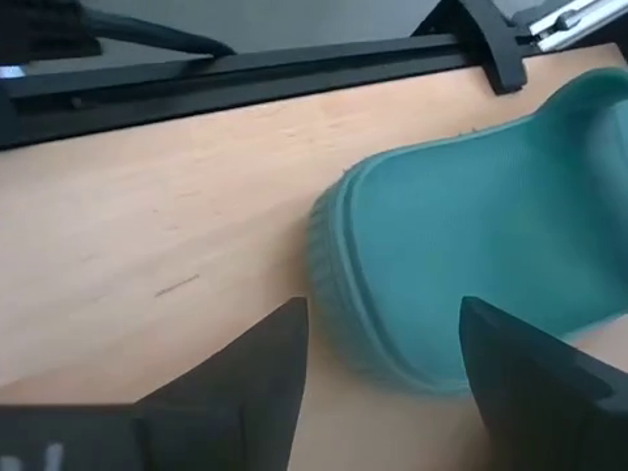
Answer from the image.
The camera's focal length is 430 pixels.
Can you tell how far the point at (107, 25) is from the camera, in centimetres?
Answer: Roughly 11.4 centimetres from the viewpoint.
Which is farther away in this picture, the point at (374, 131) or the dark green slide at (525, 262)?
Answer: The point at (374, 131) is further away.
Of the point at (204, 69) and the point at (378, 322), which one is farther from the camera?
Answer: My answer is the point at (204, 69).
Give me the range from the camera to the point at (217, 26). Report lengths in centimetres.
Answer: Its depth is about 16.0 centimetres.
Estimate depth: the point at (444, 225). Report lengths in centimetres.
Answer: Approximately 13.8 centimetres.
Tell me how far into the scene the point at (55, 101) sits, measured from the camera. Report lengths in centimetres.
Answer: That's 12.7 centimetres.
